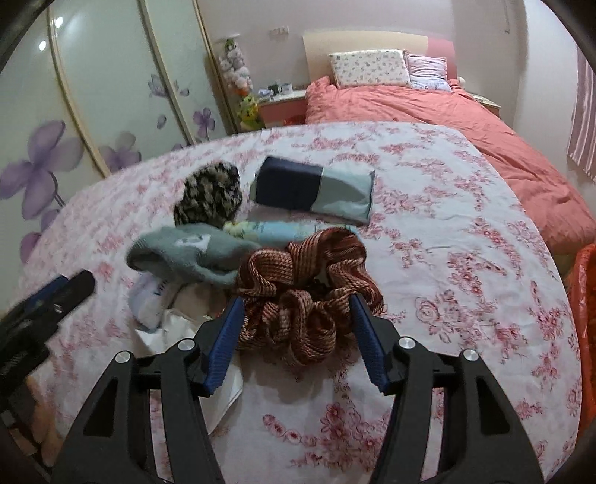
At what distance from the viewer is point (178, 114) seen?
128.2 centimetres

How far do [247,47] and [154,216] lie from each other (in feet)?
7.22

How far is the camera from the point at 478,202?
185 mm

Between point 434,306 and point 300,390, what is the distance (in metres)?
0.10

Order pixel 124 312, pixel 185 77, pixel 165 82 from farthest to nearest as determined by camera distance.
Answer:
pixel 185 77 → pixel 165 82 → pixel 124 312

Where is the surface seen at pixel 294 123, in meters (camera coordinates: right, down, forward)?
(-0.033, -0.996, 1.734)

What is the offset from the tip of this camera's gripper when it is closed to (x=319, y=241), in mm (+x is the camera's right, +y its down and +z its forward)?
(11, -37, 2)

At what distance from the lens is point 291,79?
1.77 meters

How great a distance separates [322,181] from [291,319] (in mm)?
129

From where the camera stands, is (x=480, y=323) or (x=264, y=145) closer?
(x=480, y=323)

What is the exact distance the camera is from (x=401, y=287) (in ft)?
0.48

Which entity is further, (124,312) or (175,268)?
(124,312)

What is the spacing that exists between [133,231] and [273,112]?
6.147 ft

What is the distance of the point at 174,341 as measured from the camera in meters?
0.10

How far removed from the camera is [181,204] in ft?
0.65

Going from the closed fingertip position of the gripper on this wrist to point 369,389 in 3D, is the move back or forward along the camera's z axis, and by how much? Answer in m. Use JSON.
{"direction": "back", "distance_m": 0.022}

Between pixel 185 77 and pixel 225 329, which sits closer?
pixel 225 329

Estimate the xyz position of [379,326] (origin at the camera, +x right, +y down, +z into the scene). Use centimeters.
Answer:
(3.4, 3.5, 8.6)

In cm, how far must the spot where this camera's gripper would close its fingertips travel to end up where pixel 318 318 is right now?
2.0

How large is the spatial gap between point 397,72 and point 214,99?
5.455 feet

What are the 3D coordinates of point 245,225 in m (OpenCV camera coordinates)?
(-0.041, -0.013, 0.174)

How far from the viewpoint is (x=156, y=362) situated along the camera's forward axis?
0.214 ft

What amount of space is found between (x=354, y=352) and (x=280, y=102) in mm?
2009

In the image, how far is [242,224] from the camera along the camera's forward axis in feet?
0.58

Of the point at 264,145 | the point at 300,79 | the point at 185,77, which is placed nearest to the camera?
the point at 264,145

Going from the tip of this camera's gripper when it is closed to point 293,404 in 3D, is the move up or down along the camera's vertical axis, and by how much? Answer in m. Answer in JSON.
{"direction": "down", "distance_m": 0.057}

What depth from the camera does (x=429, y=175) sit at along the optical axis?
0.738 ft
